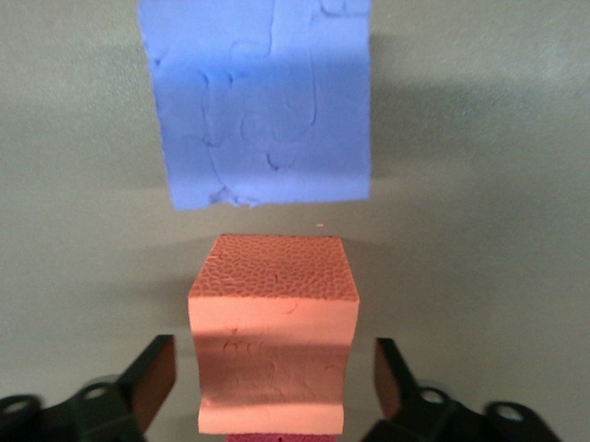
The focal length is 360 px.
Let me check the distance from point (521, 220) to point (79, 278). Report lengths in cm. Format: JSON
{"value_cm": 22.5}
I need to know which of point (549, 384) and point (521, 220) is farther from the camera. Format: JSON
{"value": "point (549, 384)"}
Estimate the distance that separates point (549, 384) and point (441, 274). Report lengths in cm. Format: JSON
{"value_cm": 10.6}
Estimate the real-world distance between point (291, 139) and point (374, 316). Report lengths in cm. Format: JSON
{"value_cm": 12.4}
